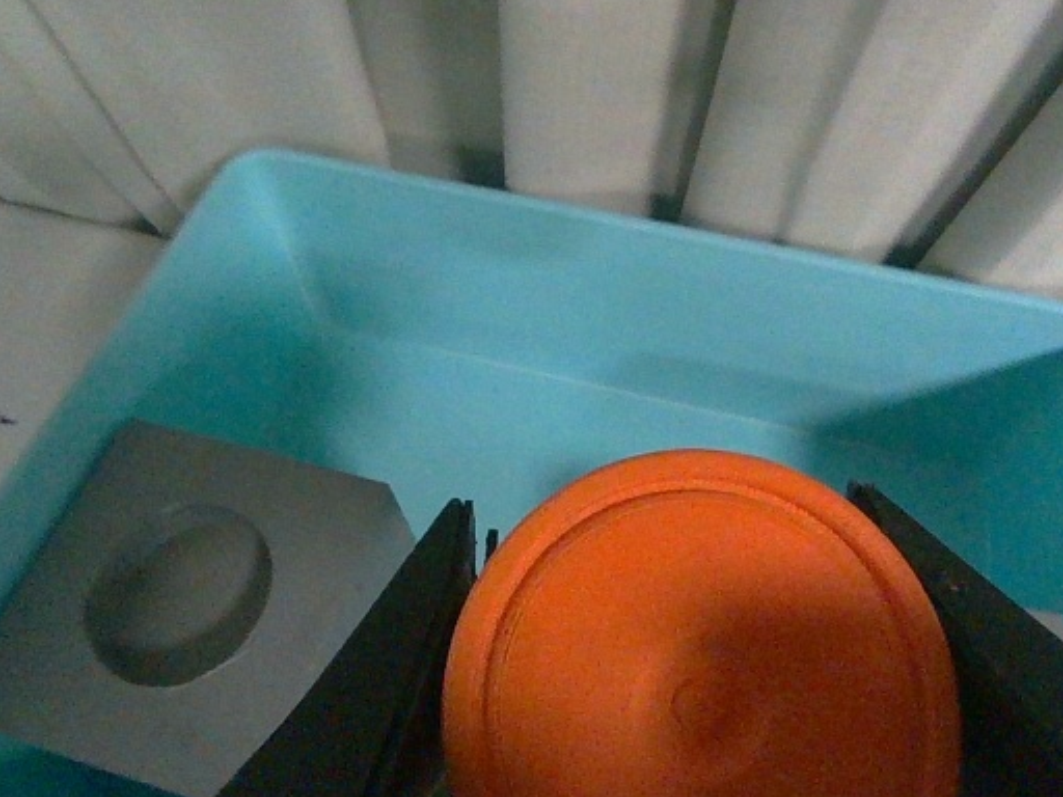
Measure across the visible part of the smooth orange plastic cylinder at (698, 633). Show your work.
True size ≈ 4.4 cm
Edge pixels: (453, 633), (943, 633)
Size in pixels = 943 - 453 = 490 px
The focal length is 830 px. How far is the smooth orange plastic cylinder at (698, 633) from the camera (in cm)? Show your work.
Depth = focal length * true size / size in pixels = 830 * 4.4 / 490 = 7.5 cm
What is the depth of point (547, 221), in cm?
29.4
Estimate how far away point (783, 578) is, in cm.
7.8
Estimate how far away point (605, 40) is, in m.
0.235
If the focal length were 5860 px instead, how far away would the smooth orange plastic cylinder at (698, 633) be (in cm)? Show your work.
Depth = focal length * true size / size in pixels = 5860 * 4.4 / 490 = 52.6 cm
